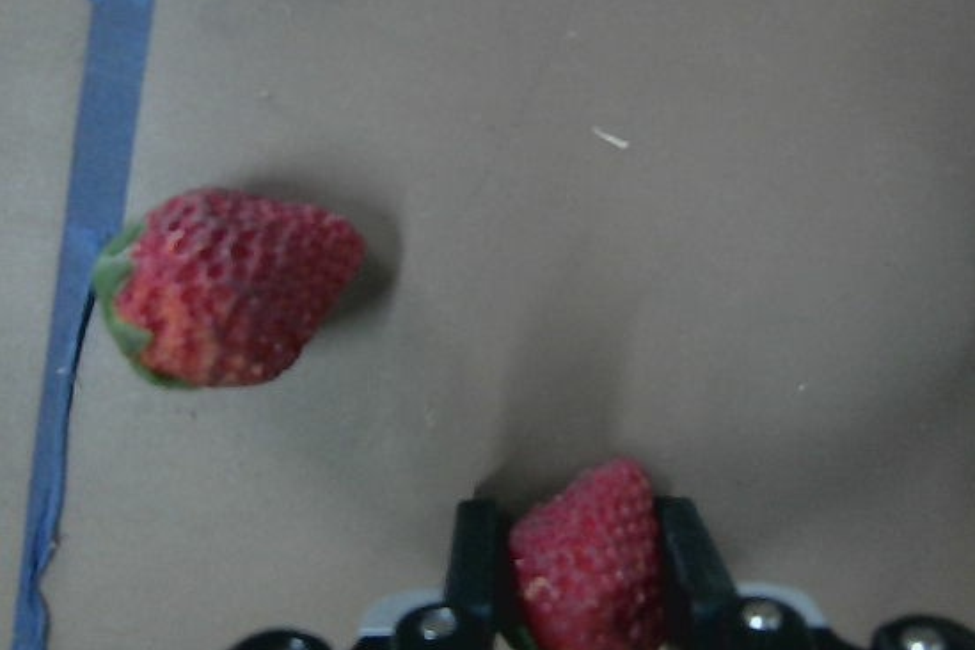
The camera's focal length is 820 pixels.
Query: check: width of the strawberry located at (215, 288) < 3 inches?
Options: Yes | No
Result: Yes
Query: How far from the camera would you say the strawberry located at (215, 288) is?
Options: 4.7 inches | 2.8 inches
Result: 4.7 inches
